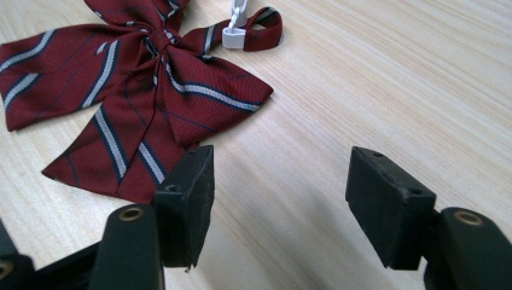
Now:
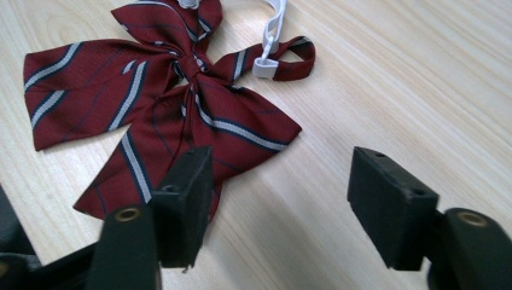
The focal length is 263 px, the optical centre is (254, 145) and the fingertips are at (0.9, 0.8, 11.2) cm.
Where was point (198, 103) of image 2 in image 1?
[169, 71]
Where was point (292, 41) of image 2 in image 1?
[259, 13]
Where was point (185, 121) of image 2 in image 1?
[157, 90]
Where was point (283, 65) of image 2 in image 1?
[250, 33]
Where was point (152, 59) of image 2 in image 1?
[124, 38]
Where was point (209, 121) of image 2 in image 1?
[180, 88]
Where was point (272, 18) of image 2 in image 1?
out of view
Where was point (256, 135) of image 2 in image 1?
[228, 97]
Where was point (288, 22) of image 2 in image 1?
[254, 1]
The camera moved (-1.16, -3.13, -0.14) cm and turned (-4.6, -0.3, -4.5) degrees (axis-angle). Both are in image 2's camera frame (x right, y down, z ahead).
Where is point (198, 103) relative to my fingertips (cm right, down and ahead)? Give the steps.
Same point in image 1: (169, 71)
Lens distortion: small
With the camera's turn undone = (169, 71) rotated by (4.6, 0.3, 4.5) degrees = (175, 41)
Parallax in y = 41 - 103 = -62 px
Pixels from centre = 41 - 145 = -104 px
Depth = (focal length * move down - pixels from centre * move ahead) / parallax = (263 * (-3.13) - (-104) * (-0.14)) / (-62) = (-823.19 - 14.56) / (-62) = -837.75 / (-62) = 13.5 cm
Right of the camera = (x - centre x) * depth / focal length = (198 - 254) * 13.5 / 263 = -2.9 cm
Down from the camera = (y - centre y) * depth / focal length = (103 - 145) * 13.5 / 263 = -2.2 cm
From the fingertips = (right, down, depth) - fingertips = (-2.9, -2.2, 13.5) - (0.9, 0.8, 11.2) = (-3.8, -3.0, 2.3) cm
Between the fingers? no
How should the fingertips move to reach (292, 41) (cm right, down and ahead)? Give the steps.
Same point in image 1: (259, 13)
Lens distortion: small
With the camera's turn undone = (259, 13) rotated by (4.6, 0.3, 4.5) degrees = (272, -14)
Parallax in y = -14 - 41 = -55 px
Pixels from centre = -14 - 145 = -159 px
Depth = (focal length * move down - pixels from centre * move ahead) / parallax = (263 * (-3.13) - (-159) * (-0.14)) / (-55) = (-823.19 - 22.26) / (-55) = -845.45 / (-55) = 15.4 cm
Right of the camera = (x - centre x) * depth / focal length = (292 - 254) * 15.4 / 263 = 2.2 cm
Down from the camera = (y - centre y) * depth / focal length = (41 - 145) * 15.4 / 263 = -6.1 cm
From the fingertips = (right, down, depth) - fingertips = (2.2, -6.1, 15.4) - (0.9, 0.8, 11.2) = (1.3, -6.9, 4.2) cm
Between the fingers? no
